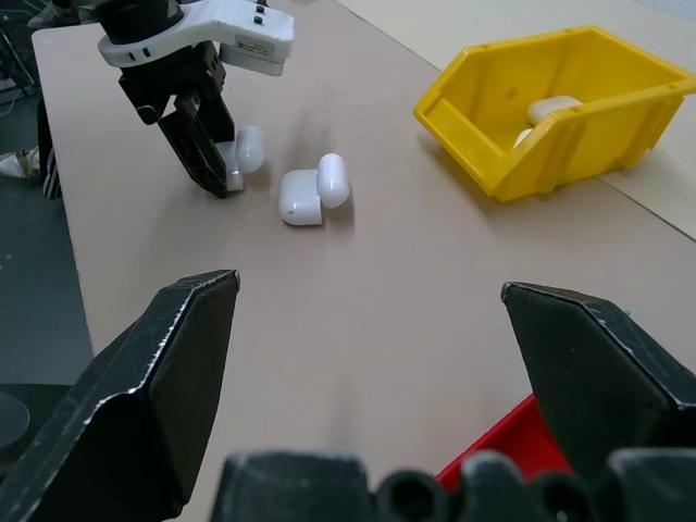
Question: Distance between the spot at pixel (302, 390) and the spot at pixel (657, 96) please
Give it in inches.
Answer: Around 12 inches

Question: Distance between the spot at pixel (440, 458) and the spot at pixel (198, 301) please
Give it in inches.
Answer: Around 7 inches

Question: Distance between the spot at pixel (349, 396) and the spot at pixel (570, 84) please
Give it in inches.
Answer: Around 14 inches

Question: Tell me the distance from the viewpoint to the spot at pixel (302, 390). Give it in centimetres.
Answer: Around 22 centimetres

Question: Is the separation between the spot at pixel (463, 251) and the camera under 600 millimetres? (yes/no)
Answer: Yes

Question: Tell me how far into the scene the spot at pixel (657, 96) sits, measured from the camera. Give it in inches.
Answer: Around 12 inches

